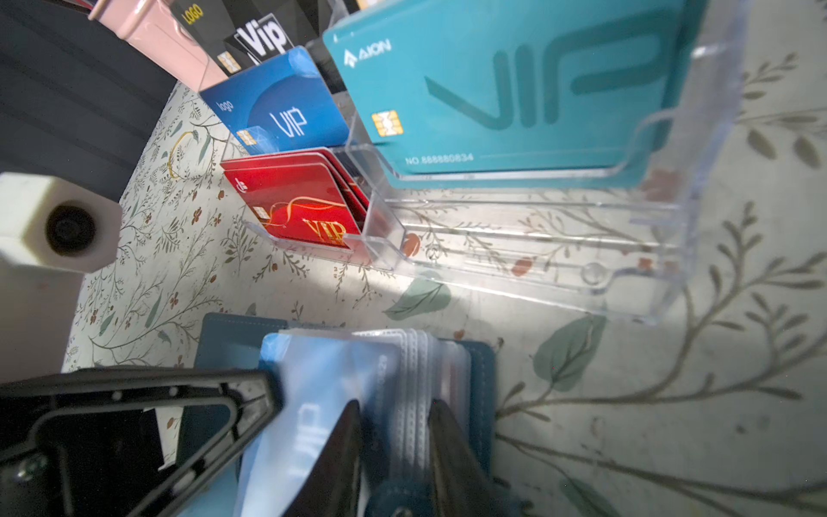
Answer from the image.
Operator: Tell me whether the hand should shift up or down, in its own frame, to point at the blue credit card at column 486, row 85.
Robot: Move the gripper up.
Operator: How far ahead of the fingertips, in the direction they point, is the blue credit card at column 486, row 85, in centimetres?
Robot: About 2.8 centimetres, forward only.
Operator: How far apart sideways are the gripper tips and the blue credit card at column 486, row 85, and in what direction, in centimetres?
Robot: Around 2.5 centimetres to the right.
